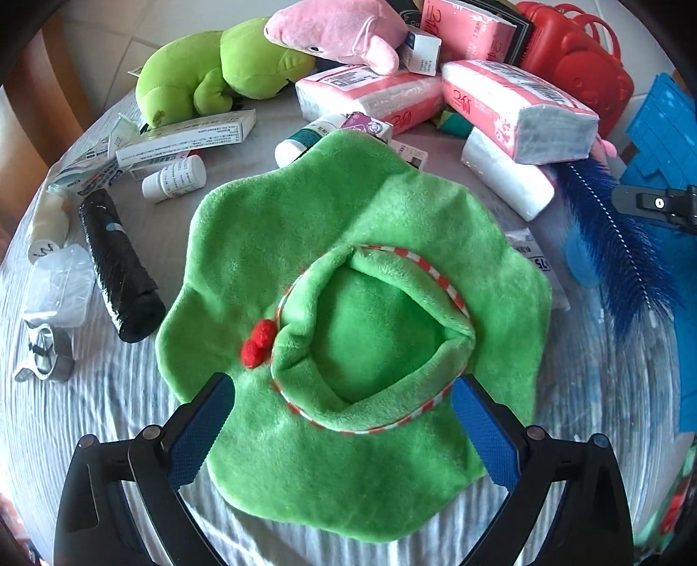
In camera coordinates, the black roll at (116, 265) has a depth of 12.4 cm.
The distance between the lens and the green plush cloth at (348, 270) is 12.5 cm.
Comparing the surface at (208, 134) and the surface at (385, 437), the more distant object is the surface at (208, 134).
Out of the surface at (298, 488) and the surface at (502, 215), closest to the camera is the surface at (298, 488).
